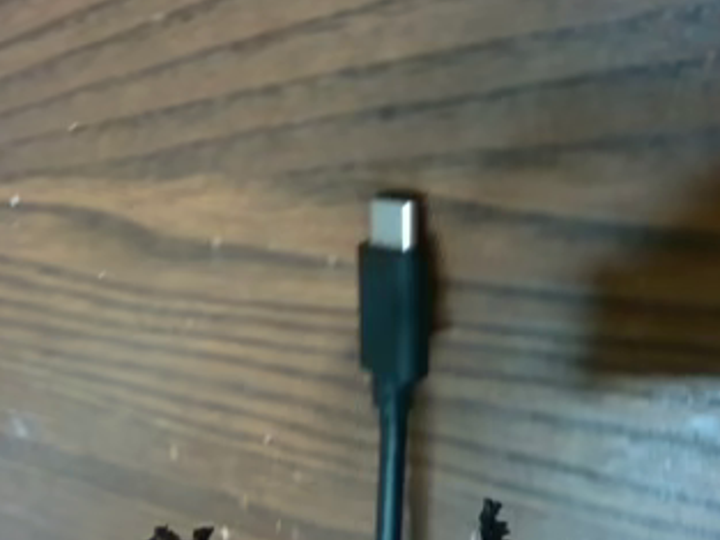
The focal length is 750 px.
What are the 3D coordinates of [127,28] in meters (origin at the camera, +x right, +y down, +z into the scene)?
(-0.039, -0.041, 0.127)

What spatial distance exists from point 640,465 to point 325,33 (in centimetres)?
7.9

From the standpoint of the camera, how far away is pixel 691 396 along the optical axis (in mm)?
103

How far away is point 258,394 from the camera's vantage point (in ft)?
0.479

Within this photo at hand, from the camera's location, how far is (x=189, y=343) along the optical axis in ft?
0.493

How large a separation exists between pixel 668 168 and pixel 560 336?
0.095 feet

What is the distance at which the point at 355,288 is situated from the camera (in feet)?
0.407

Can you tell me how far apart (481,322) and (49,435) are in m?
0.132

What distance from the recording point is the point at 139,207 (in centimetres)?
14.2

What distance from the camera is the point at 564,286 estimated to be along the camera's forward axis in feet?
0.348

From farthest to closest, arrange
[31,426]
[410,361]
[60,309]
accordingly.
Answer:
[31,426] > [60,309] > [410,361]

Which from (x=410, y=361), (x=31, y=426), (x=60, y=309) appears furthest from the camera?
(x=31, y=426)

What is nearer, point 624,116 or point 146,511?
point 624,116

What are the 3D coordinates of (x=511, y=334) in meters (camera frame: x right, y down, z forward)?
(0.023, 0.010, 0.113)

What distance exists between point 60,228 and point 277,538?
0.267 ft

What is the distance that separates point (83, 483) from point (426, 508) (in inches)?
4.10

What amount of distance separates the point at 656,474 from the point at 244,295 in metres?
0.075

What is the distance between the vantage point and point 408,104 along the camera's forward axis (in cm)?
10.7

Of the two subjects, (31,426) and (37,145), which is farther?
(31,426)

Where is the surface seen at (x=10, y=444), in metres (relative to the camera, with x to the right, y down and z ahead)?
(-0.098, 0.049, 0.205)

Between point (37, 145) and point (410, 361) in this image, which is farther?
point (37, 145)

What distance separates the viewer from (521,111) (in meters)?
0.100

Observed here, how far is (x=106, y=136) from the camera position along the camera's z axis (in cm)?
13.9
